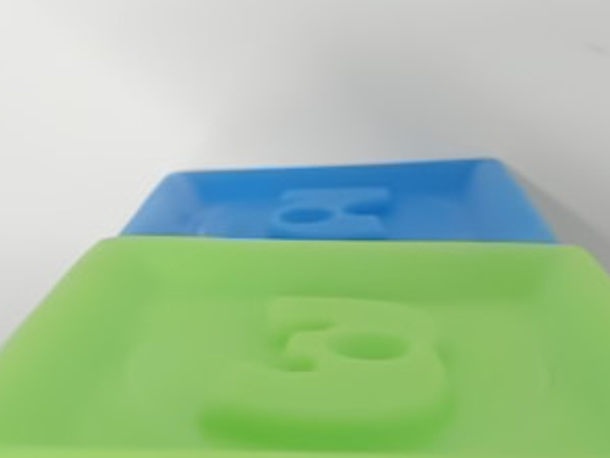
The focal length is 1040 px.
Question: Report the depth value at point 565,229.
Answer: 0.167 m

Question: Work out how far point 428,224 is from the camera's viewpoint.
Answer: 0.133 m

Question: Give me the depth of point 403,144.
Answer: 0.165 m

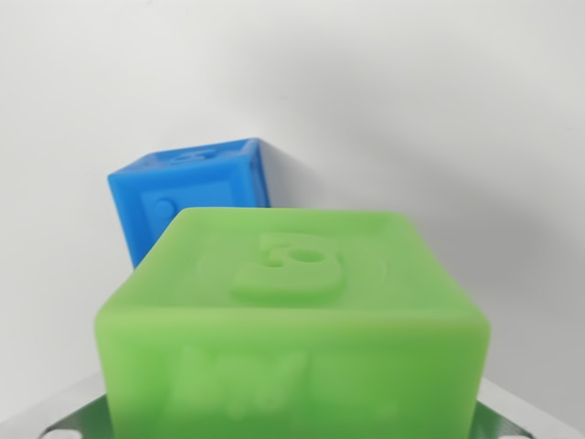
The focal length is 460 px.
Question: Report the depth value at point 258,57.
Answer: 0.211 m

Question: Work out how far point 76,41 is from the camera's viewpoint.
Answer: 0.209 m

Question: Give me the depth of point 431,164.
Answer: 0.225 m

